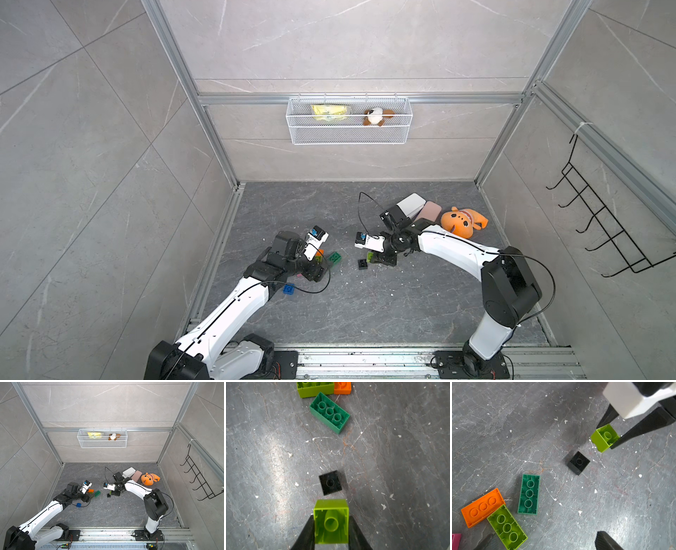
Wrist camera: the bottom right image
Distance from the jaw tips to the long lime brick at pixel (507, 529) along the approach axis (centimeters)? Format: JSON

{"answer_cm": 8}

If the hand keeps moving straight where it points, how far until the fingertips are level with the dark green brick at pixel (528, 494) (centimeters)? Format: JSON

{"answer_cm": 12}

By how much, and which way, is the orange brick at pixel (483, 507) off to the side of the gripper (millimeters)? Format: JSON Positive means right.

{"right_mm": -109}

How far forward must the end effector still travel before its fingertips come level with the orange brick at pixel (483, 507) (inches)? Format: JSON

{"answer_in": 4}

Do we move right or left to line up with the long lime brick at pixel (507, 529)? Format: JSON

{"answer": "left"}

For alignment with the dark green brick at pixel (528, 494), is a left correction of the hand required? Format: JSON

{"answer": true}

